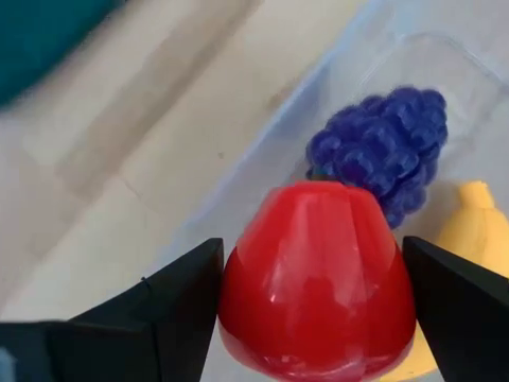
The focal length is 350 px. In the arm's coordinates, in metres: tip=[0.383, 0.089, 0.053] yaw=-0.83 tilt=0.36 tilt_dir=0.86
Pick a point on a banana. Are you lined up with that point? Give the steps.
Banana: at (474, 244)
Spot straight below the gripper: (313, 251)
Error right in the picture: about 0.064 m
Error up in the picture: about -0.001 m
Picture right, in the arm's axes = (cos(yaw), sin(yaw)) = (cos(-0.83), sin(-0.83)) = (0.675, -0.738)
Picture up, in the arm's axes = (-sin(yaw), cos(yaw)) = (0.738, 0.675)
Move = error right * picture right + error up * picture up = 0.064 * (0.675, -0.738) + (-0.001) * (0.738, 0.675) = (0.042, -0.048) m
Target = tip + move = (0.383, 0.089) + (0.042, -0.048) = (0.425, 0.041) m
Length of the move = sqrt(0.042^2 + (-0.048)^2) = 0.064 m
Lined up (within 0.02 m)? 0.064 >= 0.02, so no
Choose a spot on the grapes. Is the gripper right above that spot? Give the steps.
Grapes: at (384, 150)
Spot straight below the gripper: (313, 251)
Error right in the picture: about 0.025 m
Error up in the picture: about 0.034 m
Picture right, in the arm's axes = (cos(yaw), sin(yaw)) = (cos(-0.83), sin(-0.83)) = (0.675, -0.738)
Picture up, in the arm's axes = (-sin(yaw), cos(yaw)) = (0.738, 0.675)
Move = error right * picture right + error up * picture up = 0.025 * (0.675, -0.738) + 0.034 * (0.738, 0.675) = (0.042, 0.005) m
Target = tip + move = (0.383, 0.089) + (0.042, 0.005) = (0.425, 0.094) m
Length of the move = sqrt(0.042^2 + 0.005^2) = 0.042 m
Lined up (within 0.02 m)? 0.042 >= 0.02, so no
